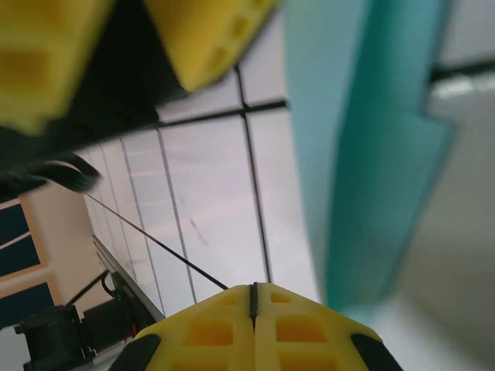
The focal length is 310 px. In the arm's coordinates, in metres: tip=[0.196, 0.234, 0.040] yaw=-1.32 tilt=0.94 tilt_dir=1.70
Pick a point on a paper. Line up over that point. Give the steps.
Paper: pixel (371, 154)
Spot straight below the gripper: (324, 263)
Error right in the picture ≈ 0.014 m
Error up in the picture ≈ 0.043 m
Picture right, in the arm's axes = (cos(yaw), sin(yaw)) = (cos(-1.32), sin(-1.32)) = (0.248, -0.969)
Picture up, in the arm's axes = (-sin(yaw), cos(yaw)) = (0.969, 0.248)
Move = error right * picture right + error up * picture up = 0.014 * (0.248, -0.969) + 0.043 * (0.969, 0.248) = (0.045, -0.003) m
Target = tip + move = (0.196, 0.234) + (0.045, -0.003) = (0.241, 0.231) m
Length of the move = sqrt(0.045^2 + (-0.003)^2) = 0.045 m
Lined up already (within 0.02 m)? 0.045 >= 0.02, so no
